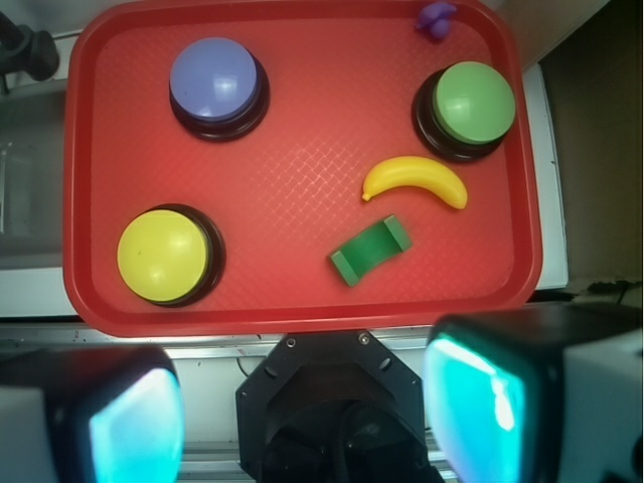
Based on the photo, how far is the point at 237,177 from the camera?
0.29 m

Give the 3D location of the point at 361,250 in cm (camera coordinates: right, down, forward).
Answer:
(4.5, 0.3, 26.8)

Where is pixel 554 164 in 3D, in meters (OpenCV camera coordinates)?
(0.238, -0.078, 0.302)

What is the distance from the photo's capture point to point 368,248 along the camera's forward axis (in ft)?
0.88

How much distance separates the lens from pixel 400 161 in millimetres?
272

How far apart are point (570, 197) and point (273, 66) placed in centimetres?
29.9

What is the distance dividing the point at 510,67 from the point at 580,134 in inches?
3.40

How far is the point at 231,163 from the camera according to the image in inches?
11.43

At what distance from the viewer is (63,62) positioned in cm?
29.6

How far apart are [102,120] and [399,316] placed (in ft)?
1.03

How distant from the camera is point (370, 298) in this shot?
28.6 centimetres

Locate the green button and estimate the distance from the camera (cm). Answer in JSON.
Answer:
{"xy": [473, 104], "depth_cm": 26.0}

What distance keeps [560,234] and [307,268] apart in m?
0.24

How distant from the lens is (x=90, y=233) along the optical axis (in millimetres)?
283

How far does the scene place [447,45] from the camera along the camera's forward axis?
0.30 metres
